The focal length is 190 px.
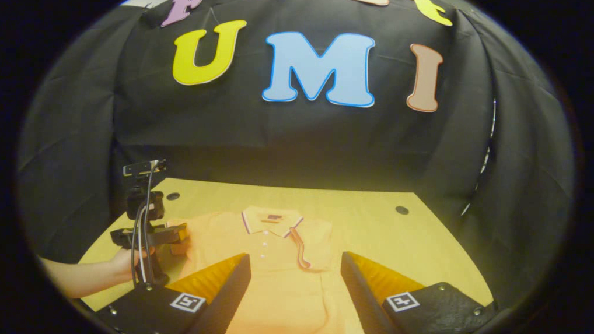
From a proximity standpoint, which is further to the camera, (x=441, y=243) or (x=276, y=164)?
(x=276, y=164)

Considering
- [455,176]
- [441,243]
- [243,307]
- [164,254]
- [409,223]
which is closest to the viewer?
[243,307]

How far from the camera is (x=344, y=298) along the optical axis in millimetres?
270

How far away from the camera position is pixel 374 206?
23.59 inches

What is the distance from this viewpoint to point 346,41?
455 mm

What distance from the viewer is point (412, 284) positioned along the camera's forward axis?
0.075 m

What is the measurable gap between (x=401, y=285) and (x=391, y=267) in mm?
361

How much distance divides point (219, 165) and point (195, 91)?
334 mm

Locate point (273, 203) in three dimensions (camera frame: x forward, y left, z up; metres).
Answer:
(0.594, 0.077, -0.133)

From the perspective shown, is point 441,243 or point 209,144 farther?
point 209,144

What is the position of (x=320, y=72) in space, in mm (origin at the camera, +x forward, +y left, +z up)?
(513, -71, 337)

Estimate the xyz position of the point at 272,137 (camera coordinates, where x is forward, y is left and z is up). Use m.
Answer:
(0.614, 0.082, 0.111)

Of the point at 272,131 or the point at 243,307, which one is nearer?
the point at 243,307

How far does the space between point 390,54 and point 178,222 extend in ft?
2.931

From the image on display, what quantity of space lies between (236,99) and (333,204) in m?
0.516

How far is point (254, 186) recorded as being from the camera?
68.5 centimetres

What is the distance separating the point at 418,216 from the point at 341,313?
0.473 metres

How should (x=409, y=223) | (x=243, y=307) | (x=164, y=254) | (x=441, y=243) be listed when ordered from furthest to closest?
1. (x=409, y=223)
2. (x=441, y=243)
3. (x=164, y=254)
4. (x=243, y=307)

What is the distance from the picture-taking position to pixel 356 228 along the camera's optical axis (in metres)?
0.486

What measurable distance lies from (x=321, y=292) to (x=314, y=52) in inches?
28.30

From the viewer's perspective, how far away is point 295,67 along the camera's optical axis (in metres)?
0.511

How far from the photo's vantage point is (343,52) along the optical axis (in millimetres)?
475

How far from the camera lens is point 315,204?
602 millimetres
